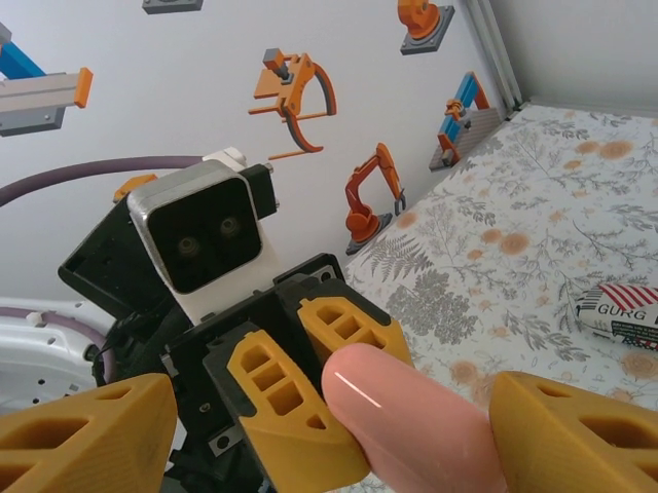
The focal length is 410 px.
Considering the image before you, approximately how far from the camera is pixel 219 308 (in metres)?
0.192

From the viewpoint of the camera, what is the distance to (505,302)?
0.517 m

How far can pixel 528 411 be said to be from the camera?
0.253 ft

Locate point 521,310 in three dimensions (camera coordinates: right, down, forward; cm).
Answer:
(23.6, 8.0, 49.6)

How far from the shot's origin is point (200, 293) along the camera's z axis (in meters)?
0.180

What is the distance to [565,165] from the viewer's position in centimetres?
61.5

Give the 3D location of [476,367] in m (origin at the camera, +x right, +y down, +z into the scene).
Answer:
(0.175, 0.145, 0.481)

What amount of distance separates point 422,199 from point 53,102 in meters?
0.606

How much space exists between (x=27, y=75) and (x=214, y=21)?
263 mm

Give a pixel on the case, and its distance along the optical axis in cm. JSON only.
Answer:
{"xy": [411, 421], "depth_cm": 10.1}

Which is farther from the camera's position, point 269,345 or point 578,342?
point 578,342

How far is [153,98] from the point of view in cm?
60.2

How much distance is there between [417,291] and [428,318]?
0.188 ft

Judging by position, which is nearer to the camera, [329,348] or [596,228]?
[329,348]

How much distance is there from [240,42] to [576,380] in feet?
2.070

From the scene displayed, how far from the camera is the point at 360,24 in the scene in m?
0.676

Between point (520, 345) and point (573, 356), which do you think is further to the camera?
point (520, 345)

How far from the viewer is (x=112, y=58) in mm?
565
